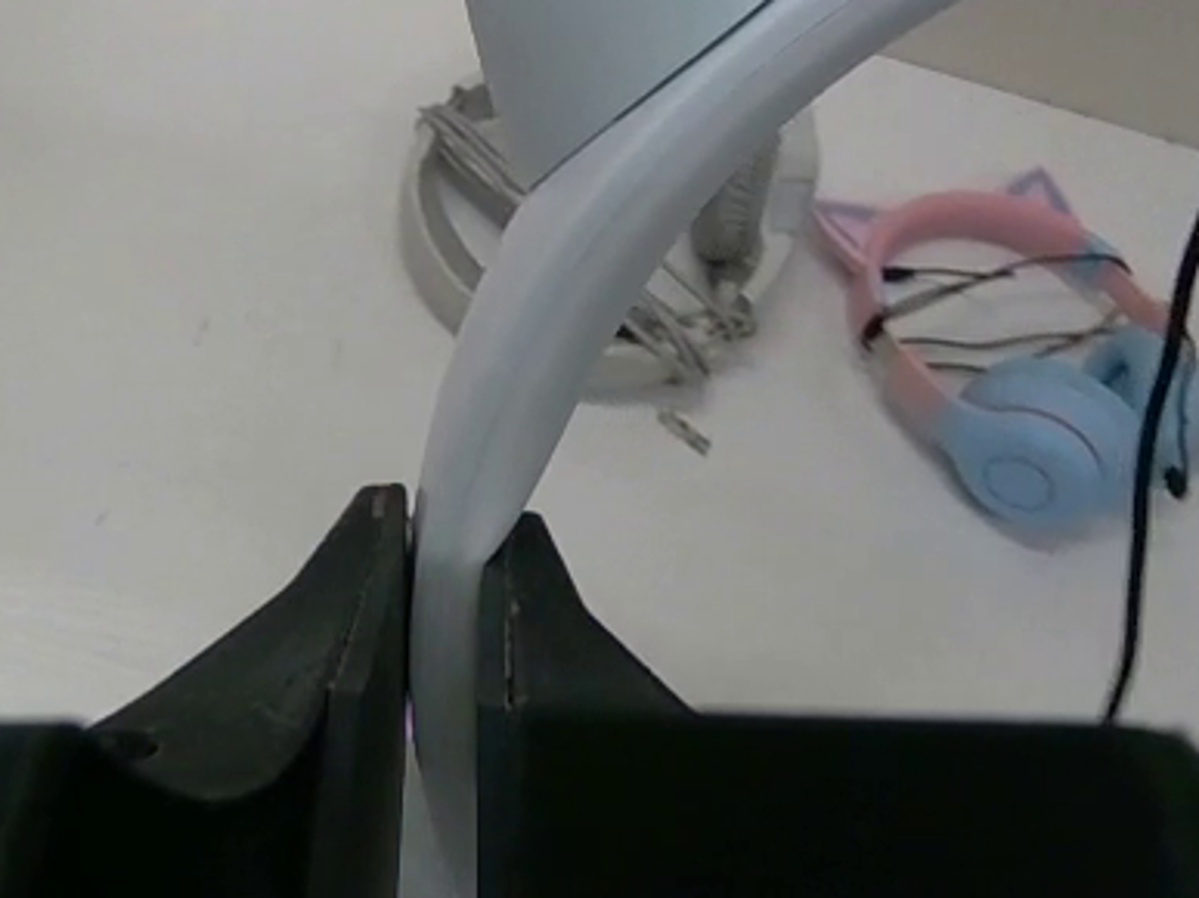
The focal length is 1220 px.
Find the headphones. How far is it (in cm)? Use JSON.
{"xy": [1042, 428], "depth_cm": 56.6}
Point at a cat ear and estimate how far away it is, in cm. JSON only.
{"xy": [1036, 187], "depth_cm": 71.3}
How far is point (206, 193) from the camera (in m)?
0.613
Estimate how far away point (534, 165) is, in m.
0.126
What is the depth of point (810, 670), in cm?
55.7
